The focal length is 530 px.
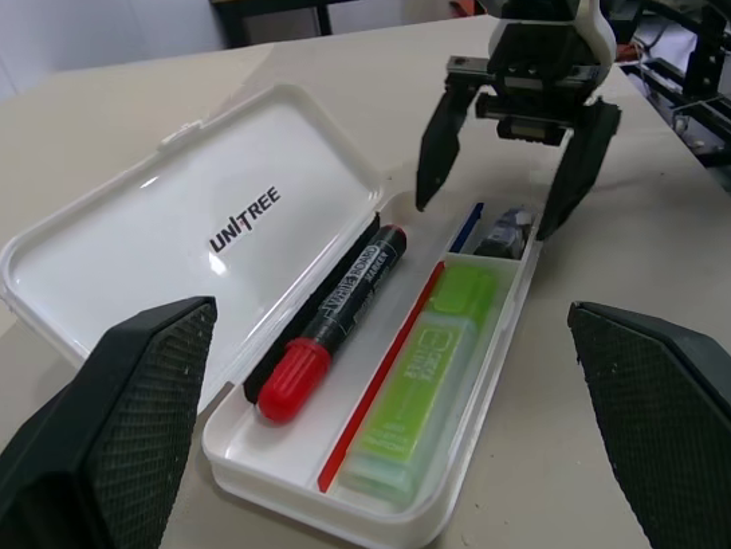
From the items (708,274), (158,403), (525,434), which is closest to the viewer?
(158,403)

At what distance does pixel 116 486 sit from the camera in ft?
0.20

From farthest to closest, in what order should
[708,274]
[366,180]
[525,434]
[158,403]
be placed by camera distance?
1. [366,180]
2. [708,274]
3. [525,434]
4. [158,403]

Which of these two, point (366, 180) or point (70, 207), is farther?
point (366, 180)

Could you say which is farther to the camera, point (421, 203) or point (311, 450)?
point (421, 203)

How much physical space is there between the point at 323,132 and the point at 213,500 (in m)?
0.20

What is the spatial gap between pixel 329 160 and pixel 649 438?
0.817 feet

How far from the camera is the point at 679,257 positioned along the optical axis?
0.25 m

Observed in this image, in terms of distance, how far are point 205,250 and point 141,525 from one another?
0.552ft

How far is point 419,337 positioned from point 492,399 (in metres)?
0.04

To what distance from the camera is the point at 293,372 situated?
208 mm

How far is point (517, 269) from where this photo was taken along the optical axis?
24.1cm

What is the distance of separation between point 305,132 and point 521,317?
15.5 centimetres

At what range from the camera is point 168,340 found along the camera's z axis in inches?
3.08

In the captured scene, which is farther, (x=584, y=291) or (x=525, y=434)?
(x=584, y=291)

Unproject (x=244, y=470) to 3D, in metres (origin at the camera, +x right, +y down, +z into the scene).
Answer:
(-0.039, 0.064, 0.171)

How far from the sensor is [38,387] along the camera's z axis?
9.29 inches

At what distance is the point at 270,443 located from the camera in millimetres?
196

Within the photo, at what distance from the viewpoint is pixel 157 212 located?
0.22 metres

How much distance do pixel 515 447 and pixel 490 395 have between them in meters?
0.02

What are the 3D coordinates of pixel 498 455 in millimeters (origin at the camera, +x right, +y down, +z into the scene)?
(44, 61, 177)

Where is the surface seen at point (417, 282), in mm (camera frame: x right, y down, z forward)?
(26, 4, 266)

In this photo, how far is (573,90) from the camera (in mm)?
258
